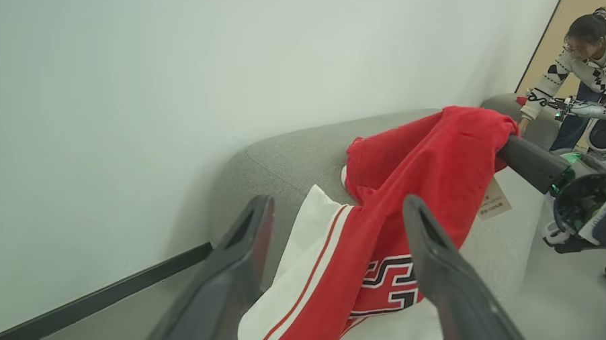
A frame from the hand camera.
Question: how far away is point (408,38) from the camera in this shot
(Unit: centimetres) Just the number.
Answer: 102.2

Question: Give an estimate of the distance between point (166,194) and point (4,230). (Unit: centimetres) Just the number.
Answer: 23.5

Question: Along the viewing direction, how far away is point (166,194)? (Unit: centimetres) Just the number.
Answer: 63.0

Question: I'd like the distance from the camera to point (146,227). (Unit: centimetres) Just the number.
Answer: 63.0

